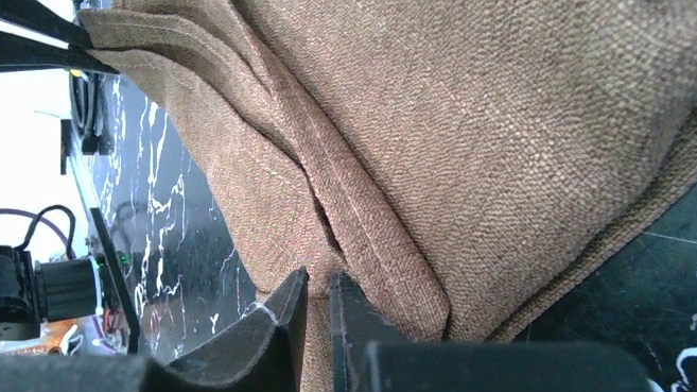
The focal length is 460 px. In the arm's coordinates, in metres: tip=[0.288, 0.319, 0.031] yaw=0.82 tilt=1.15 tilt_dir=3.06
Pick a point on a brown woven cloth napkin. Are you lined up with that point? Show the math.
Brown woven cloth napkin: pixel (450, 121)
Where the gripper would land if it went straight down: (330, 277)
Gap right in the image ≈ 0.046 m
Gap up in the image ≈ 0.046 m
Image right, in the arm's axes = (cos(yaw), sin(yaw)) = (cos(0.82), sin(0.82)) = (0.682, 0.731)
Image up, in the arm's axes = (-sin(yaw), cos(yaw)) = (-0.731, 0.682)
Move = gap right × image right + gap up × image up = 0.046 × (0.682, 0.731) + 0.046 × (-0.731, 0.682) = (-0.002, 0.065) m
Goal = tip + move = (0.288, 0.319) + (-0.002, 0.065) = (0.286, 0.384) m
Distance to move = √((-0.002)² + 0.065²) = 0.065 m
Lined up (within 0.02 m)? 0.065 ≥ 0.02, so no
